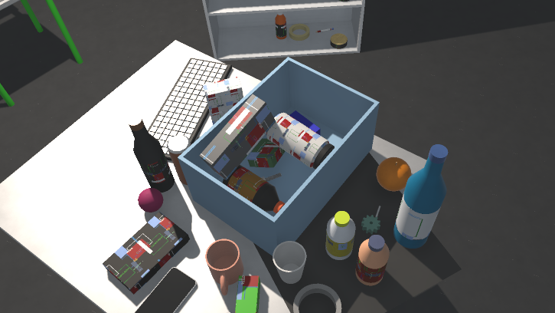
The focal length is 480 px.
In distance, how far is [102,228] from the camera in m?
1.127

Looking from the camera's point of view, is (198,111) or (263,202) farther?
(198,111)

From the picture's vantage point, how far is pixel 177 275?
103.7 cm

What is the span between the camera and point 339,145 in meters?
1.018

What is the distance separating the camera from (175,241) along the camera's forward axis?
1063 millimetres

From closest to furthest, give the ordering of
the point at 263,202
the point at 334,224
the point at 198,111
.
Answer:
the point at 334,224
the point at 263,202
the point at 198,111

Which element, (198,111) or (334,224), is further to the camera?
(198,111)

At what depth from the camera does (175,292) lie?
1.014 m

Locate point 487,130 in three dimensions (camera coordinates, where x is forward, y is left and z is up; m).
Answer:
(2.075, -0.909, 0.111)

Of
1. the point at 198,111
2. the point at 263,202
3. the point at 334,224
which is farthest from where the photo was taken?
the point at 198,111

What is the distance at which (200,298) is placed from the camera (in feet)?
3.322

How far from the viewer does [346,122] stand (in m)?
1.201

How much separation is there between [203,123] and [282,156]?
9.52 inches

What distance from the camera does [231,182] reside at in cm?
110.6

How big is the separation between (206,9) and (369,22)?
2.895 ft

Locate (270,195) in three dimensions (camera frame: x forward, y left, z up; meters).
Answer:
(1.079, 0.015, -0.086)

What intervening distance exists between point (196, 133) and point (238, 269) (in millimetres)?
418

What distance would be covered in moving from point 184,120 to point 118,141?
18.0 cm

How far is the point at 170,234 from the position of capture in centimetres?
107.4

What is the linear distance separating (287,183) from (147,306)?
0.414 m

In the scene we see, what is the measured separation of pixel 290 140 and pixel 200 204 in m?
0.262

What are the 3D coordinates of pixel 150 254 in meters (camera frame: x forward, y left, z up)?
(1.048, 0.273, -0.210)
